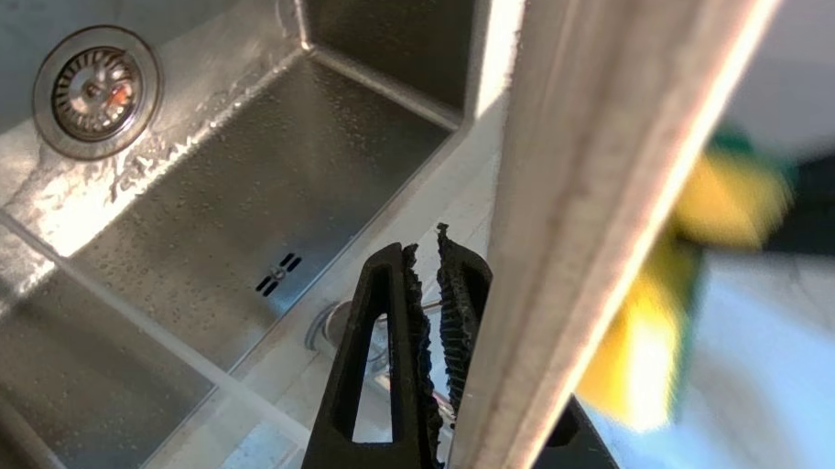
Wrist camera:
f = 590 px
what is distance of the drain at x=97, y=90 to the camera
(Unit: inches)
19.5 in or so.
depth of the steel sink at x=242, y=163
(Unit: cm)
Roughly 60.1 cm from the viewpoint.
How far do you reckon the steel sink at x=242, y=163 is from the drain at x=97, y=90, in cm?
15.1 cm or so.
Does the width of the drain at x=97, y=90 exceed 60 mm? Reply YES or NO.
YES
